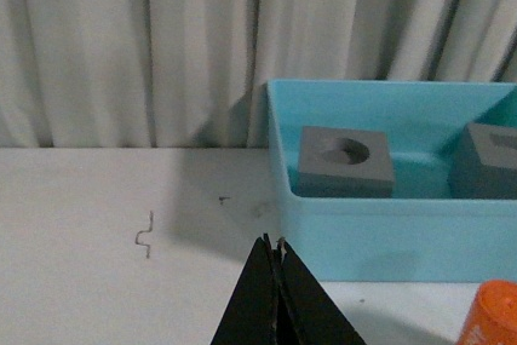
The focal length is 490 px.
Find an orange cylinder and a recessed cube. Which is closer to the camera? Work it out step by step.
Orange cylinder: pixel (506, 326), depth ≈ 30.8 cm
Recessed cube: pixel (343, 162), depth ≈ 48.3 cm
Comparison: 30.8 < 48.3
Closer to the camera: orange cylinder
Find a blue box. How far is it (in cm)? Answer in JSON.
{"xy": [354, 251], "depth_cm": 41.9}
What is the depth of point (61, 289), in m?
0.440
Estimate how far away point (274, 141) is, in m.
0.511
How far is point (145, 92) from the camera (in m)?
0.595
